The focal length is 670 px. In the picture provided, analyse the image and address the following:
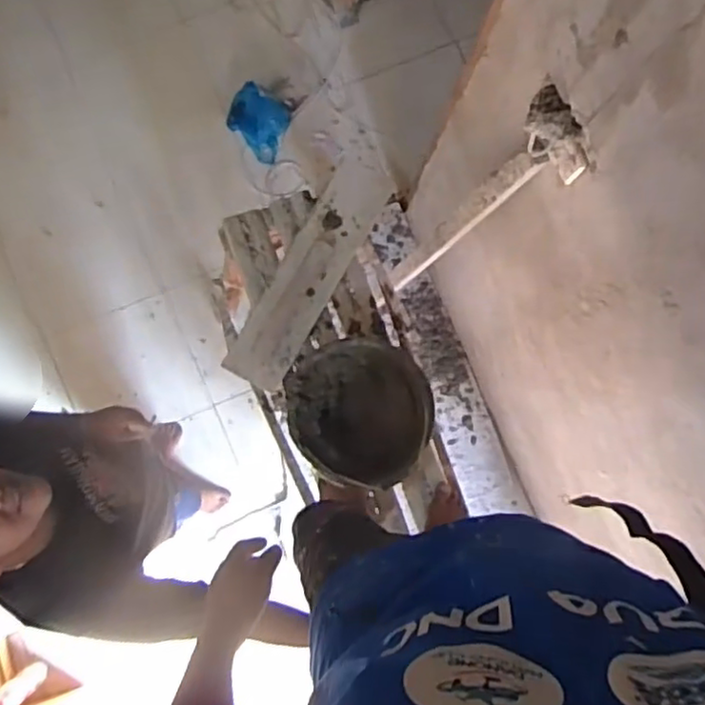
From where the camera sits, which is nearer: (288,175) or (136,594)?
(136,594)

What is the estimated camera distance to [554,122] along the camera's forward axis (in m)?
1.142

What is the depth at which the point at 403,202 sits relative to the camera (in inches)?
92.06

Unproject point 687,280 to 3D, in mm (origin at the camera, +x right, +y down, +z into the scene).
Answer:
(498, -107, 994)

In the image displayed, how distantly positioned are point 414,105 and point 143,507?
1.552m

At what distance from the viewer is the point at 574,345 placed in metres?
1.455

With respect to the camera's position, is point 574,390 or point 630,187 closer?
point 630,187

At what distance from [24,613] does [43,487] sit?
28.1 cm

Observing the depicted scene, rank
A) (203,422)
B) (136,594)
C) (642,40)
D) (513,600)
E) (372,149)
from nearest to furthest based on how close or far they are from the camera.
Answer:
(513,600) < (642,40) < (136,594) < (203,422) < (372,149)

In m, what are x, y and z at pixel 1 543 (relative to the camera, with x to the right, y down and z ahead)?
(-0.523, 0.285, 0.996)

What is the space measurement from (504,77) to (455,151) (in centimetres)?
43.4

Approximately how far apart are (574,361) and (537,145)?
50.4cm

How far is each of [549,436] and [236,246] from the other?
100.5 centimetres

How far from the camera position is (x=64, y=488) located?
1217 mm

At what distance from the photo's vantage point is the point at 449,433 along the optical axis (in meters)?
2.289

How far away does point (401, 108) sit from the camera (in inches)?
87.29

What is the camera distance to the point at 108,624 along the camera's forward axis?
49.66 inches

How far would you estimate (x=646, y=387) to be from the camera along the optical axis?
4.021ft

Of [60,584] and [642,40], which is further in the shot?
[60,584]

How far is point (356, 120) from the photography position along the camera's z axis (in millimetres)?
2462

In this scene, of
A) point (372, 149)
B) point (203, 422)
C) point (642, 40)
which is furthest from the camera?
point (372, 149)

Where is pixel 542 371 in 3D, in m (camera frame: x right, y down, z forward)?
(0.484, 0.047, 1.703)

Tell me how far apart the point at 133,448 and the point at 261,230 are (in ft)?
1.740
